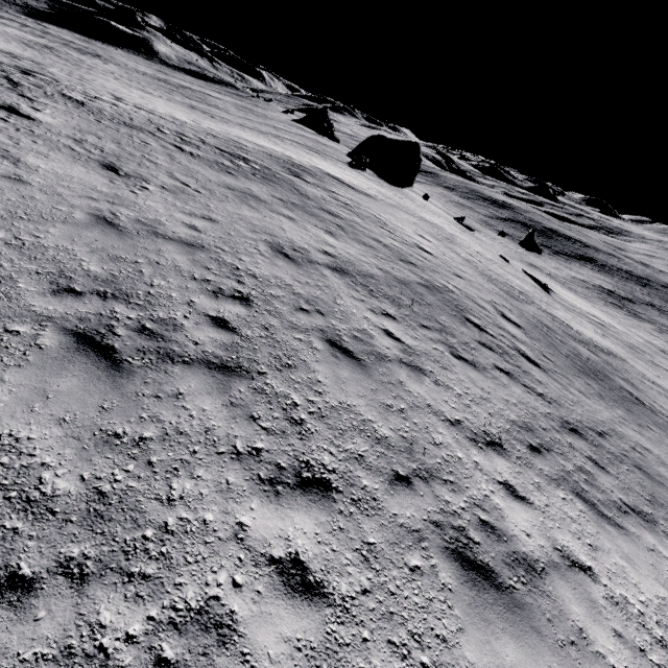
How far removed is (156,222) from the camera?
8180 millimetres

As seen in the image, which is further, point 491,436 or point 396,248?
point 396,248

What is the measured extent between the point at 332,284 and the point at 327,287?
1.08 ft

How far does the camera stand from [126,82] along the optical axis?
1543 inches

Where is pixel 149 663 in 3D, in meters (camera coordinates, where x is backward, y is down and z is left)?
(-2.51, 2.47, 1.38)

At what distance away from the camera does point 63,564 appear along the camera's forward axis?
109 inches

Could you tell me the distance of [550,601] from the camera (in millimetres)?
4227

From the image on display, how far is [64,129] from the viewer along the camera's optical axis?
11500mm

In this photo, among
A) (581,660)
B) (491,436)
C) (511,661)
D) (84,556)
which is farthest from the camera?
(491,436)

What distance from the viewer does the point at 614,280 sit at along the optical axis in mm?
69750

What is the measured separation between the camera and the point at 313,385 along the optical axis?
18.6ft

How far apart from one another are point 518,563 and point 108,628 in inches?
185

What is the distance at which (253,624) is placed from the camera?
2891mm

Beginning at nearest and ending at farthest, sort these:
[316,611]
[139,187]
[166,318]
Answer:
[316,611] < [166,318] < [139,187]

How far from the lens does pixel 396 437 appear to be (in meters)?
5.46

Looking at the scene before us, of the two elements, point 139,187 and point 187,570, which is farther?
point 139,187

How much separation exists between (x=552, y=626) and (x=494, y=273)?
64.9 feet

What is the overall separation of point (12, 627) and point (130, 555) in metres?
0.78

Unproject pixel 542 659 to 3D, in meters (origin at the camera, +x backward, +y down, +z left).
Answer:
(-3.65, 3.55, -2.27)

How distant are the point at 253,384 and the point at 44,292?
3449 millimetres

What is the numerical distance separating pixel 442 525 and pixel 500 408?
14.0 ft

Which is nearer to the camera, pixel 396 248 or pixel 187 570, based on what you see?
pixel 187 570

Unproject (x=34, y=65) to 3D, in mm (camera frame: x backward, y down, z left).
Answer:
(-25156, -20243, 22523)
